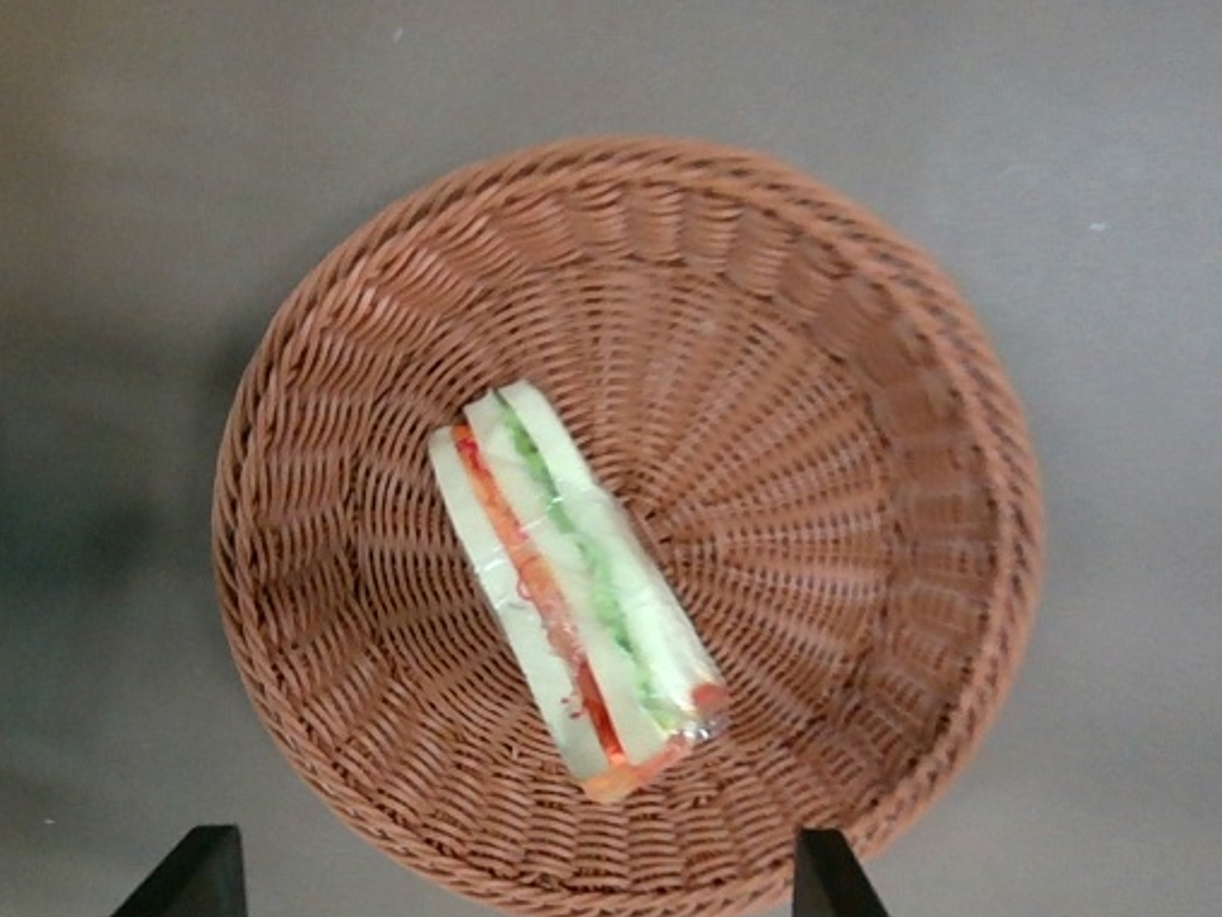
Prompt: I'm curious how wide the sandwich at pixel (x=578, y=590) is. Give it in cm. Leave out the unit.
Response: 5.2

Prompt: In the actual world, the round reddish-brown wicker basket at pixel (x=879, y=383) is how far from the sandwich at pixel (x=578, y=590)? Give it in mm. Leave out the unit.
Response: 140

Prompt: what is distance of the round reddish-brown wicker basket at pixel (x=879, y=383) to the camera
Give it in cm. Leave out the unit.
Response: 34.1

